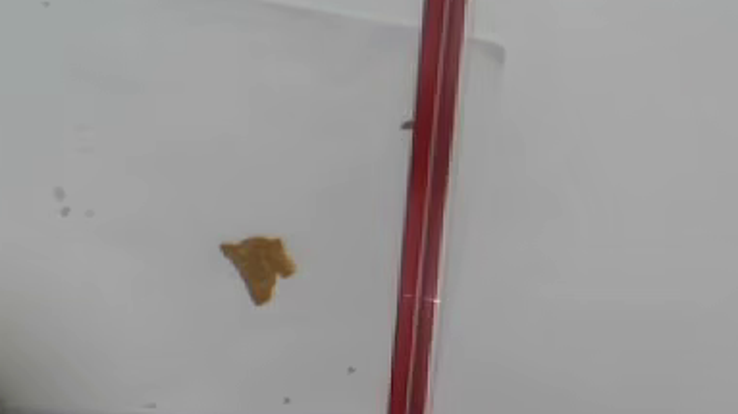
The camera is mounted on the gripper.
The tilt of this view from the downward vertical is 13°.
